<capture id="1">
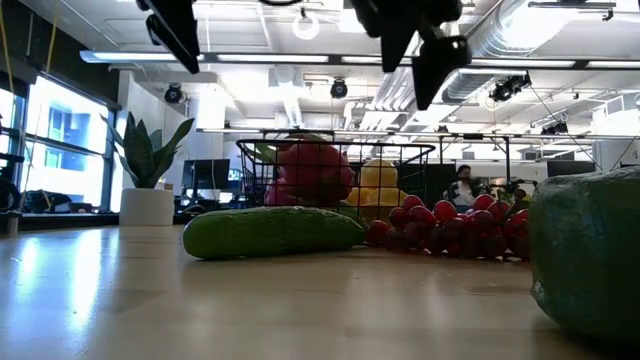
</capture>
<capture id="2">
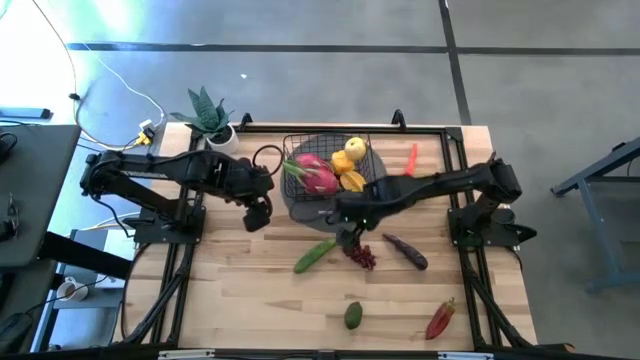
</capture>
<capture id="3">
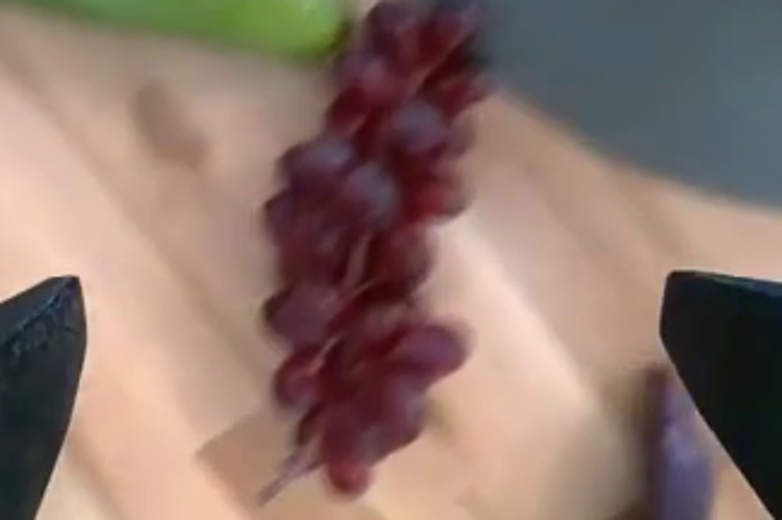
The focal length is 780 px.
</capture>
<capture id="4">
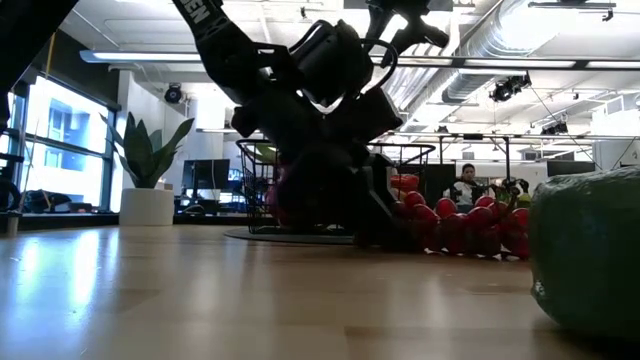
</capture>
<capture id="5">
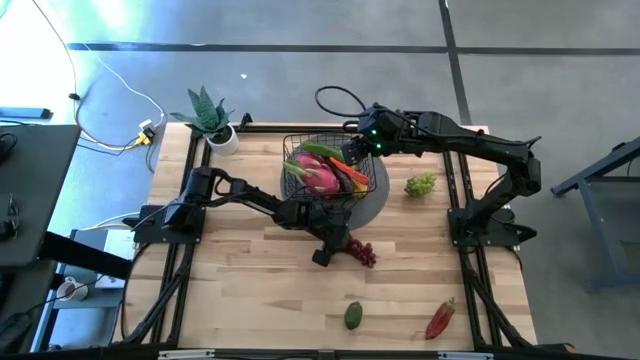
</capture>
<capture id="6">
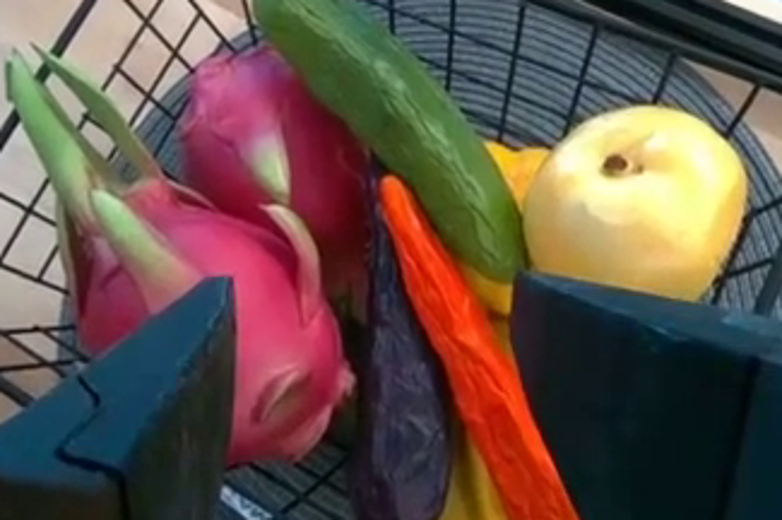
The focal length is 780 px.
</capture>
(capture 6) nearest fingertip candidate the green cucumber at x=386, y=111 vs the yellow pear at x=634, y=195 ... the yellow pear
